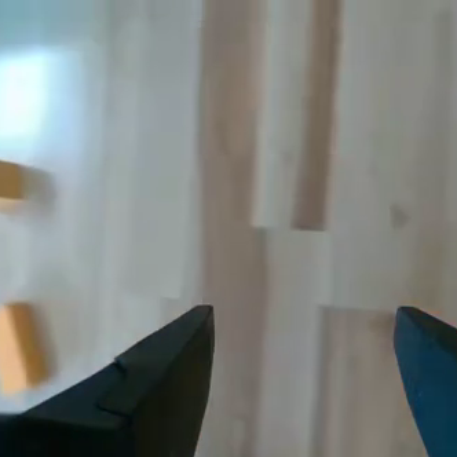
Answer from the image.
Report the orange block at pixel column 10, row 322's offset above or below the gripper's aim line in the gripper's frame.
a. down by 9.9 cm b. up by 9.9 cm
a
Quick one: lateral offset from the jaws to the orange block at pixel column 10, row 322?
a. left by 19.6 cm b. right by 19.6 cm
a
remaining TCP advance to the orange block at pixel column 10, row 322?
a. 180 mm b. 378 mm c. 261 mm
a
